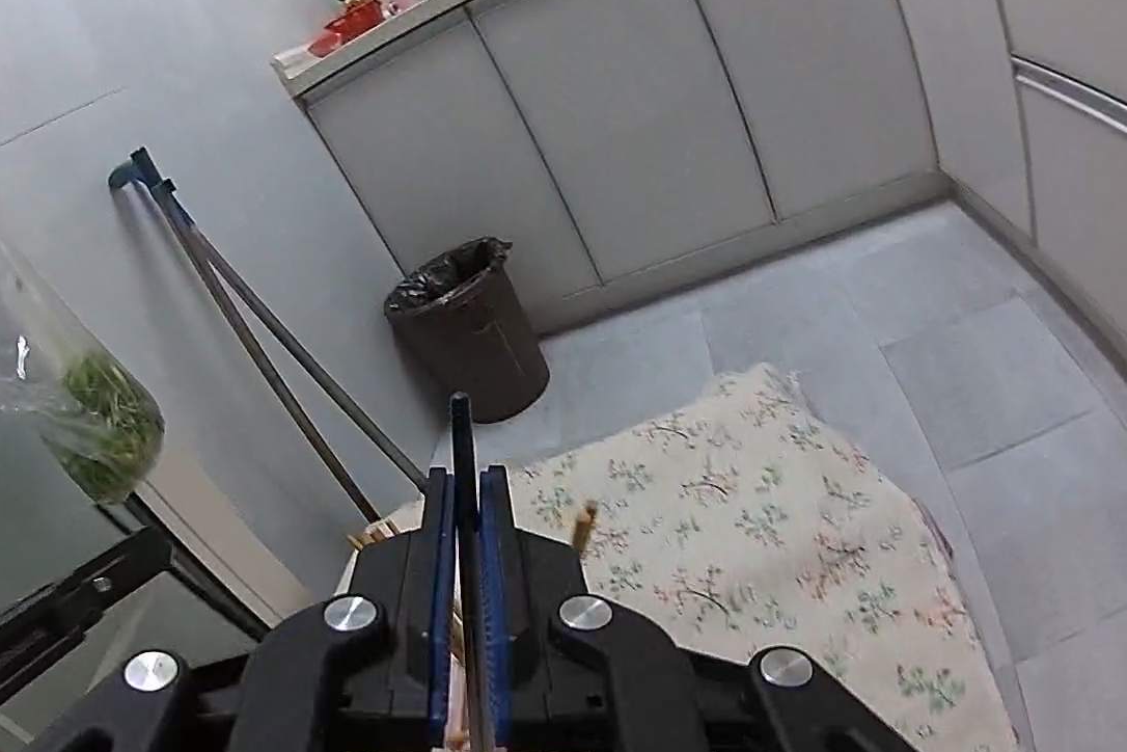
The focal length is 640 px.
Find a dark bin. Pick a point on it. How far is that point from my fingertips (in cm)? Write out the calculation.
Where the fingertips would meet: at (474, 508), depth ~ 12.9 cm
Dark bin: at (459, 317), depth ~ 117.2 cm
Forward = object depth - fingertip depth = 117.2 - 12.9 = 104.3 cm
Right of the fingertips ~ -1.9 cm
Down from the fingertips ~ -6.2 cm
Straight-line distance = sqrt(forward**2 + right**2 + down**2) = sqrt(104.3**2 + (-1.9)**2 + (-6.2)**2) = 104.5 cm
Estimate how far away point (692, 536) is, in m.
0.506
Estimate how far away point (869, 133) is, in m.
1.061
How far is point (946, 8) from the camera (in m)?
0.731
